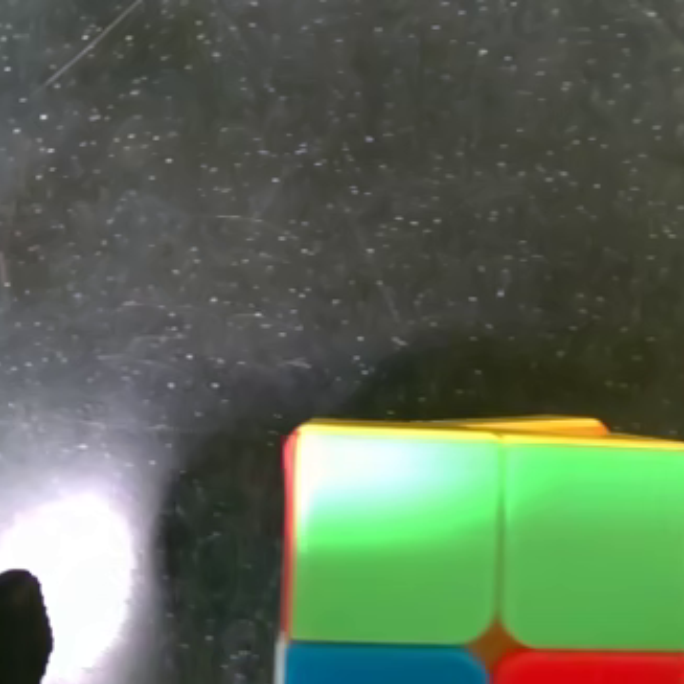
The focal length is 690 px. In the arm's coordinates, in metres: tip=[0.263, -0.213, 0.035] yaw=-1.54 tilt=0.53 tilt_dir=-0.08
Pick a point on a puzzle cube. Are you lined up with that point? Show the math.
Puzzle cube: at (492, 553)
Where the gripper would land: (374, 593)
Gap right in the image ≈ 0.011 m
Gap up in the image ≈ 0.011 m
Image right, in the arm's axes = (cos(yaw), sin(yaw)) = (cos(-1.54), sin(-1.54)) = (0.031, -1.000)
Image up, in the arm's axes = (-sin(yaw), cos(yaw)) = (1.000, 0.031)
Move = gap right × image right + gap up × image up = 0.011 × (0.031, -1.000) + 0.011 × (1.000, 0.031) = (0.011, -0.011) m
Goal = tip + move = (0.263, -0.213) + (0.011, -0.011) = (0.274, -0.224) m
Distance to move = √(0.011² + (-0.011)²) = 0.016 m
Lined up (within 0.02 m)? 0.016 < 0.02, so yes
